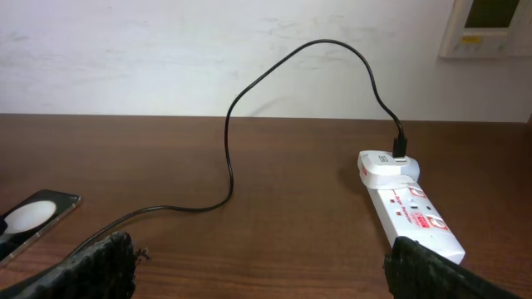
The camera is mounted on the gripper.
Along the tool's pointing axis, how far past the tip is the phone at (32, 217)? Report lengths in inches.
8.0 inches

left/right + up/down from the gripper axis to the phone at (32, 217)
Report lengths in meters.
Left 0.300 meters, down 0.152 meters

